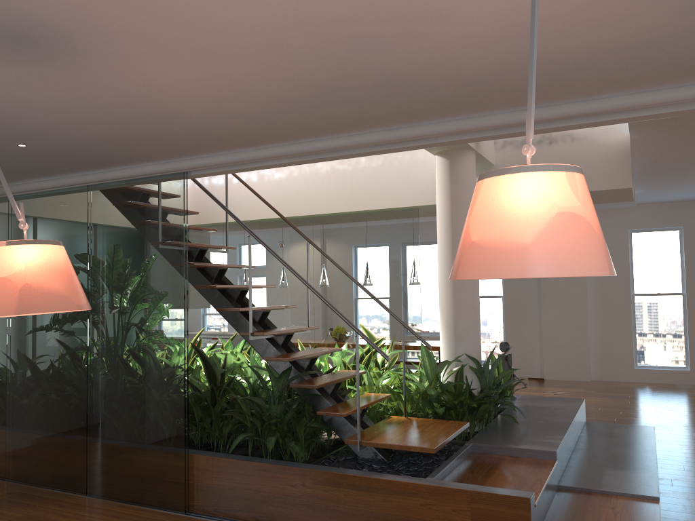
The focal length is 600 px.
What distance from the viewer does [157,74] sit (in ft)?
8.07

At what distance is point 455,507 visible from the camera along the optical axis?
3242 mm

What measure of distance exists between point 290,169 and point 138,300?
270cm

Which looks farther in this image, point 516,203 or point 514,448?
point 514,448

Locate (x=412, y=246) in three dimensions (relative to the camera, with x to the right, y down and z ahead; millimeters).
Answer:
(648, -138, 5955)

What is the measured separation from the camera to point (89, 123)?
10.2 feet

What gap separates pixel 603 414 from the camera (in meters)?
6.85

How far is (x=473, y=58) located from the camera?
2.35 meters

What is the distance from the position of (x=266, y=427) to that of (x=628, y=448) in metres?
2.96

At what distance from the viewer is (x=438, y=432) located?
388 cm

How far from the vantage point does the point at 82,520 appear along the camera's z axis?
12.8 ft

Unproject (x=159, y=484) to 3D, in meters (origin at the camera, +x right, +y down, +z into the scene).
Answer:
(-1.27, 1.52, 4.07)

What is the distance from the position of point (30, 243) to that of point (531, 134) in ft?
5.14

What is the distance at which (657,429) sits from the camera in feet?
20.0

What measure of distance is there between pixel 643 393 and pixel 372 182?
16.5ft

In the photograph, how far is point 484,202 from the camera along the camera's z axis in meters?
1.29

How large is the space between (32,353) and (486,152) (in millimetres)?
4050

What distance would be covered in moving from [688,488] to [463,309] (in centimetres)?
201

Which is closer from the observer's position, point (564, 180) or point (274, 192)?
point (564, 180)

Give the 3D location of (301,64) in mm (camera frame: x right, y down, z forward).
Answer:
(-181, -774, 2372)

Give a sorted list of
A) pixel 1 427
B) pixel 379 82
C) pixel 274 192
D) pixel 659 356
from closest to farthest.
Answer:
pixel 379 82
pixel 1 427
pixel 274 192
pixel 659 356

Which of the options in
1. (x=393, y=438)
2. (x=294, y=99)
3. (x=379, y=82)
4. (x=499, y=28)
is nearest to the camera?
(x=499, y=28)

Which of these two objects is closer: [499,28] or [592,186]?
[499,28]
